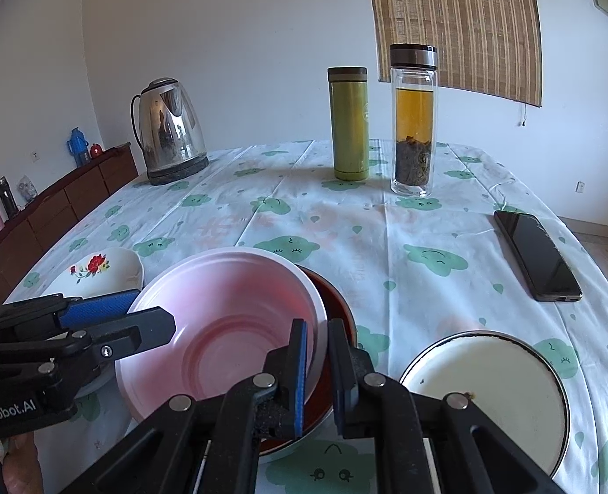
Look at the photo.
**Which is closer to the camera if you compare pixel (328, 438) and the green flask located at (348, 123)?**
pixel (328, 438)

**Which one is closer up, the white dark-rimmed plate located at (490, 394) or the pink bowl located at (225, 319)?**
white dark-rimmed plate

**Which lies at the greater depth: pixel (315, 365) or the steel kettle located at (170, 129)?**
steel kettle located at (170, 129)

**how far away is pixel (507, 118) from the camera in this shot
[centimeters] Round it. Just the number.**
125

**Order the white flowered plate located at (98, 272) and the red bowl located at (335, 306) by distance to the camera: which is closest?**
red bowl

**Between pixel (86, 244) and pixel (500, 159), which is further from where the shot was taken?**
pixel (500, 159)

